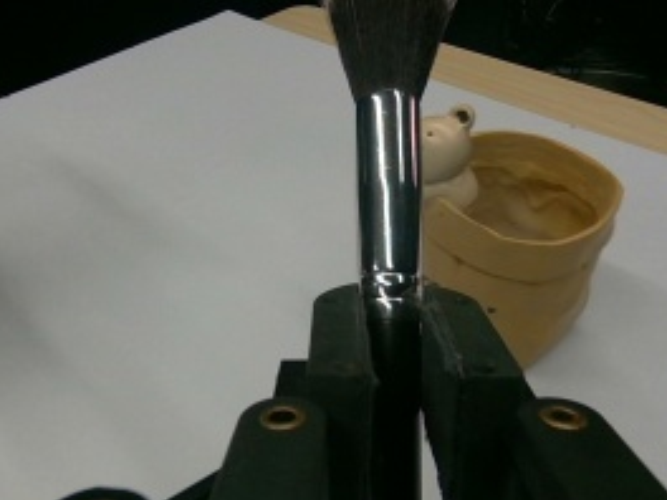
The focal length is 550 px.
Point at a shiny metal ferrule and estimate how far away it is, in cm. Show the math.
Location: (387, 109)
Edge pixels: (387, 89), (392, 316)
Size in the image = √((392 - 387)² + (316 - 89)²) = 227 px
True size ≈ 3.7 cm
Depth = focal length × true size / size in the image = 550 × 3.7 / 227 = 9.0 cm
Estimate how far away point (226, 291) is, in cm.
29.4
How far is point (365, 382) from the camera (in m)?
0.071
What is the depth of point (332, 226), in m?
0.326
